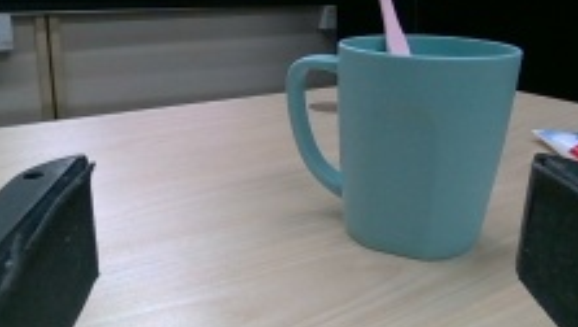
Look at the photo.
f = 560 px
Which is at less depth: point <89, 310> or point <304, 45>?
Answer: point <89, 310>
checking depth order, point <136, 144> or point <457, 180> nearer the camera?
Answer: Point <457, 180> is closest.
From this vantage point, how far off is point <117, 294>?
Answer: 24.5 cm from the camera.
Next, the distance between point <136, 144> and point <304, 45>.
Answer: They're about 149.2 cm apart.
